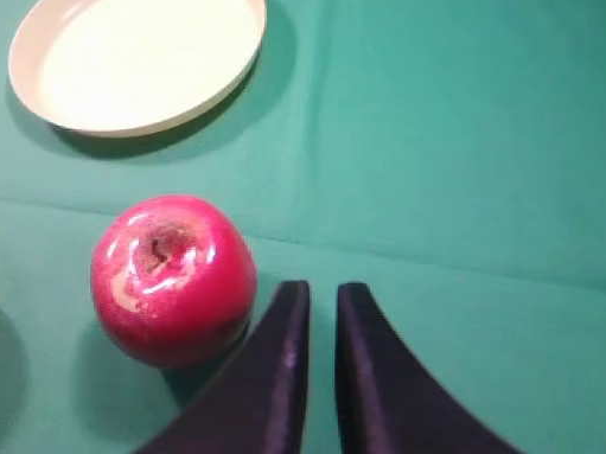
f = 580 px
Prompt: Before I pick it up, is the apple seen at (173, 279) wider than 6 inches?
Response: no

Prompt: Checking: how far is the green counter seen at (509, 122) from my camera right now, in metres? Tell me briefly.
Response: The distance between the lens and the green counter seen at (509, 122) is 0.37 metres.

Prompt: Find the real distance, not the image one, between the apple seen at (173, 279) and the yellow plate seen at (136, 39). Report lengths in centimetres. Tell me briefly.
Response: Straight-line distance, the apple seen at (173, 279) to the yellow plate seen at (136, 39): 25 centimetres.

